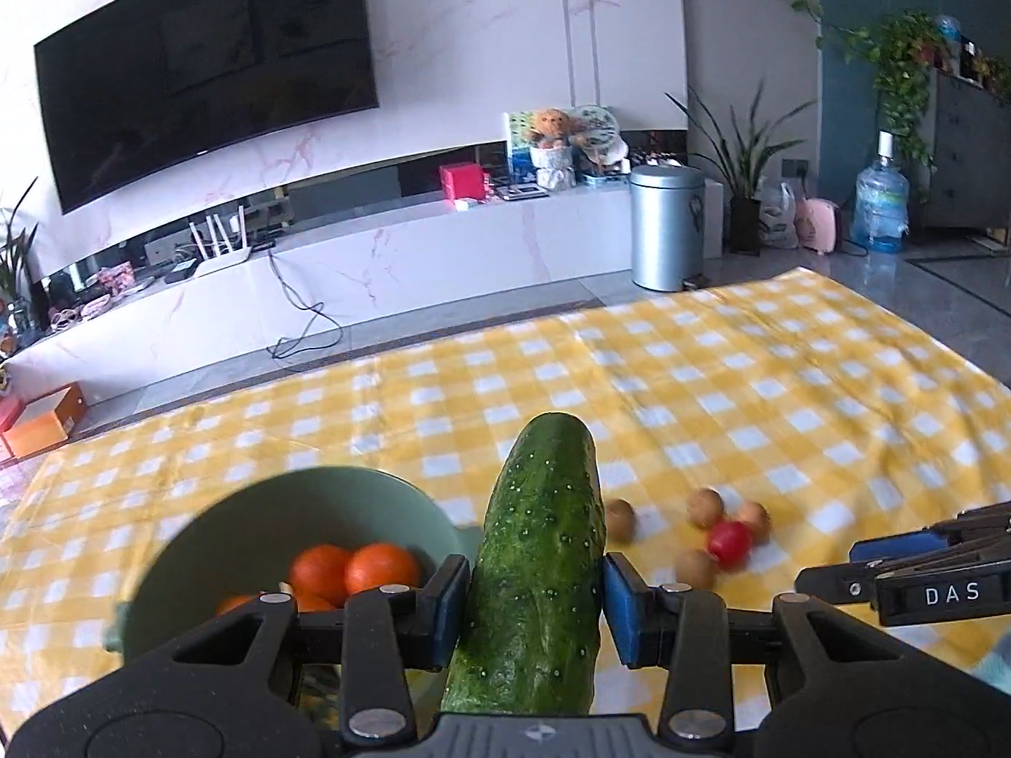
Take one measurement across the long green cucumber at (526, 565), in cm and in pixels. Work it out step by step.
Actual size ≈ 3.2 cm
Edge pixels: (477, 559), (601, 575)
Size in the image = √((601 - 477)² + (575 - 559)²) = 125 px
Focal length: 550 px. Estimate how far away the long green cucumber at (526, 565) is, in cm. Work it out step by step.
Depth = focal length · actual size / size in the image = 550 · 3.2 / 125 = 14.1 cm
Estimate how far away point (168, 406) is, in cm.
141.3
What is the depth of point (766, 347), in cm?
56.0
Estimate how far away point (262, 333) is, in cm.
161.1
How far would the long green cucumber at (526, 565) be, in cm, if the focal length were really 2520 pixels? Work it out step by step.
Depth = focal length · actual size / size in the image = 2520 · 3.2 / 125 = 64.5 cm
